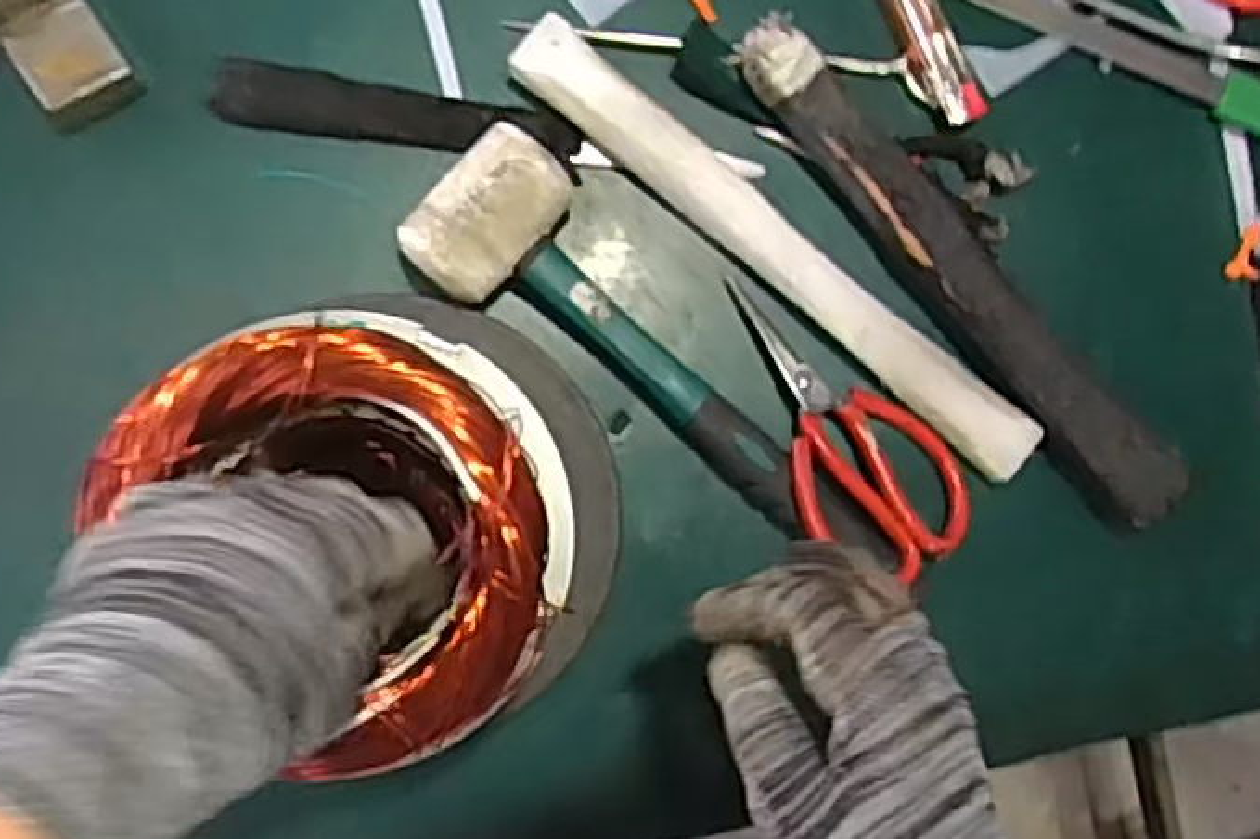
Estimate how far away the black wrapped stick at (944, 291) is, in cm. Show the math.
Endpoints: (742, 37), (1165, 515)
Actual size ≈ 30.4 cm
Size in pixels = √((1165 − 742)² + (515 − 37)²) = 638 px
Focal length ≈ 1160 px
Distance from the camera = focal length × actual size ÷ size in pixels = 1160 × 30.4 ÷ 638 = 55.3 cm
